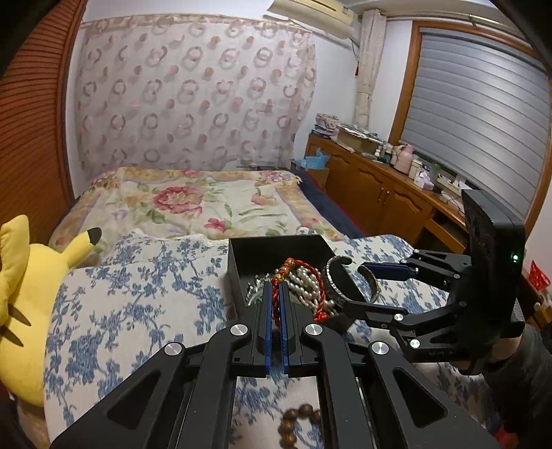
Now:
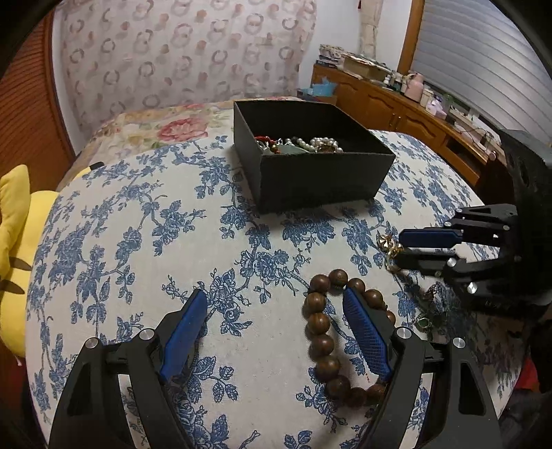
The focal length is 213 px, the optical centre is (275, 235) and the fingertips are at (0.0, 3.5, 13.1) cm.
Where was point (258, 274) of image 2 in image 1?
[246, 404]
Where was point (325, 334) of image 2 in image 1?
[292, 445]
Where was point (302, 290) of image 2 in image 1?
[278, 416]
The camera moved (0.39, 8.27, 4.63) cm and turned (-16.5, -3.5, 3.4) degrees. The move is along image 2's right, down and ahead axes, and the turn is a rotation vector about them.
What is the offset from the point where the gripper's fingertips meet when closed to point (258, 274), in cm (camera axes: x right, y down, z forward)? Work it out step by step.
Match in image 1: (246, 404)
Lens distortion: too large to triangulate
Depth: about 14.3 cm
Right of the camera = (x - centre x) * depth / focal length = (258 - 275) * 14.3 / 213 = -1.1 cm
Down from the camera = (y - centre y) * depth / focal length = (274 - 235) * 14.3 / 213 = 2.6 cm
Offset = (right, down, depth) - fingertips = (-1.1, 2.6, 14.3) - (0.0, 3.5, 13.1) = (-1.1, -0.9, 1.2) cm
Would closing now pinch that exact spot? maybe
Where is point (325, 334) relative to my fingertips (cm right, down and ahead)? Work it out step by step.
Match in image 1: (292, 445)
Lens distortion: too large to triangulate
Depth: about 11.5 cm
Right of the camera: about 3.0 cm
Down from the camera: about 5.9 cm
Offset = (right, down, depth) - fingertips = (3.0, 5.9, 11.5) - (0.0, 3.5, 13.1) = (3.0, 2.4, -1.6) cm
Would closing now pinch that exact spot? no
